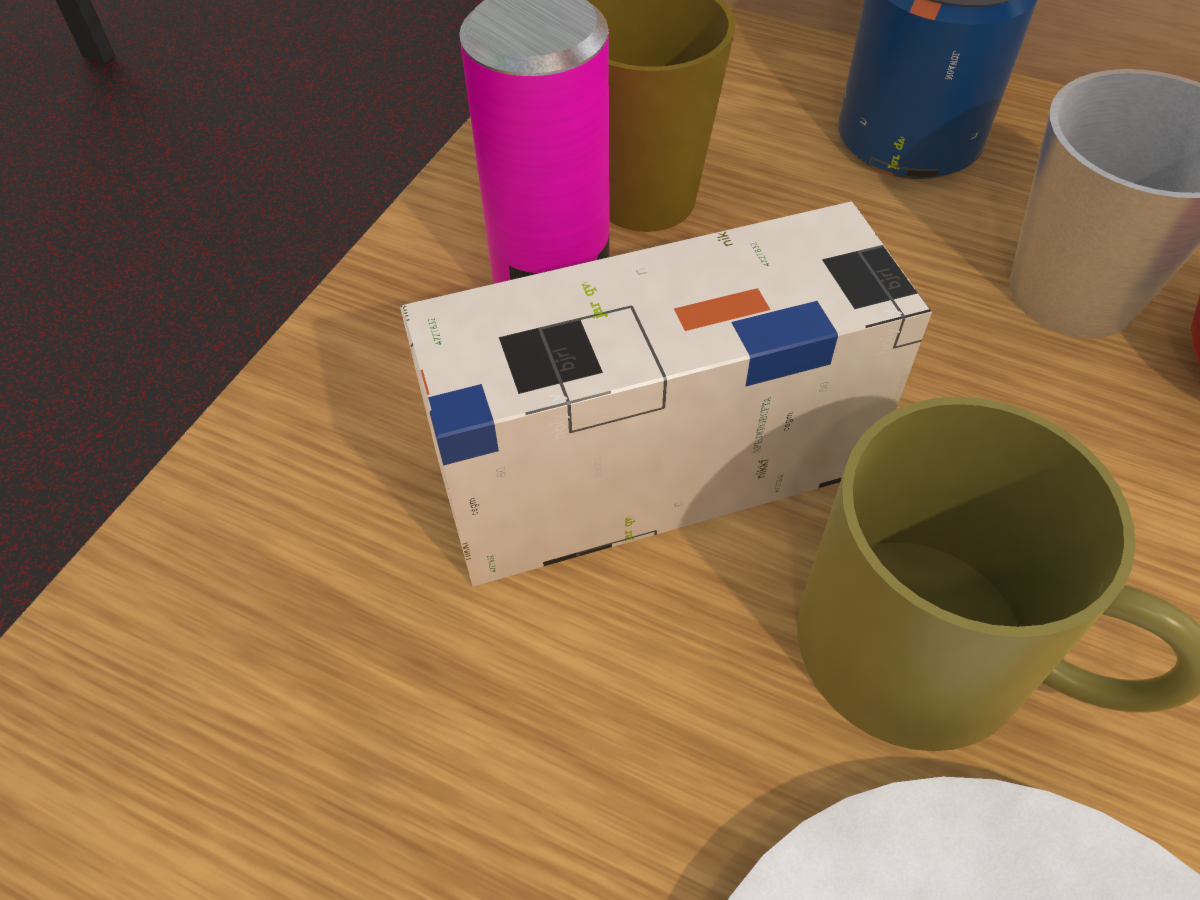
nearest to cam (the spot at pixel 291,49|the can at 540,131) = the can at 540,131
the can at 540,131 to the spot at pixel 714,280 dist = 87 mm
spatial distance the mug at 980,554 to the spot at pixel 488,814 = 195 mm
